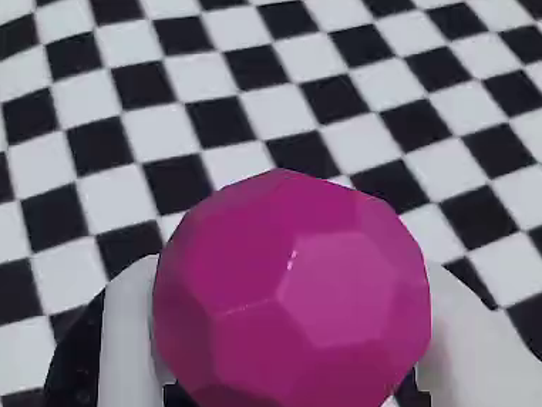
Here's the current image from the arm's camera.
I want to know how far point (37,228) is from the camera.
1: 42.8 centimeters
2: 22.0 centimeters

2

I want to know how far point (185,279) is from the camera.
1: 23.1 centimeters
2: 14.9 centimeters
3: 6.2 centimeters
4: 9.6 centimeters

4

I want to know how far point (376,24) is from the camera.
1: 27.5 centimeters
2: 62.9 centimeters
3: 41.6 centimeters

1

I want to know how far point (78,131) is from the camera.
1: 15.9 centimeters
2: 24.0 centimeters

2

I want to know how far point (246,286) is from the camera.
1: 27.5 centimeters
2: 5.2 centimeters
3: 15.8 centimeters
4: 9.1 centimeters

4

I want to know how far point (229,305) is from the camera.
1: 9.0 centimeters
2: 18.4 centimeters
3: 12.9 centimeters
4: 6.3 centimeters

1

